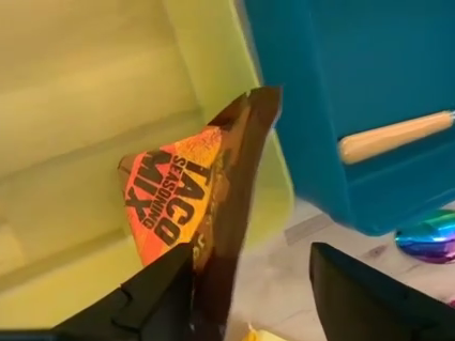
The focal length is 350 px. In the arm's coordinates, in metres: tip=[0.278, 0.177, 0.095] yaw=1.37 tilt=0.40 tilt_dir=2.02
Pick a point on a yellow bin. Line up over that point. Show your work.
Yellow bin: at (38, 96)
Where the gripper would land: (184, 209)
Error right in the picture ≈ -0.076 m
Error up in the picture ≈ 0.064 m
Picture right, in the arm's axes = (cos(yaw), sin(yaw)) = (cos(1.37), sin(1.37)) = (0.199, 0.980)
Picture up, in the arm's axes = (-sin(yaw), cos(yaw)) = (-0.980, 0.199)
Move = error right · picture right + error up · picture up = -0.076 · (0.199, 0.980) + 0.064 · (-0.980, 0.199) = (-0.078, -0.062) m
New position = tip + move = (0.278, 0.177) + (-0.078, -0.062) = (0.200, 0.115) m
Length of the move = √((-0.078)² + (-0.062)²) = 0.100 m
Lined up before the move (within 0.02 m)? 0.100 ≥ 0.02, so no
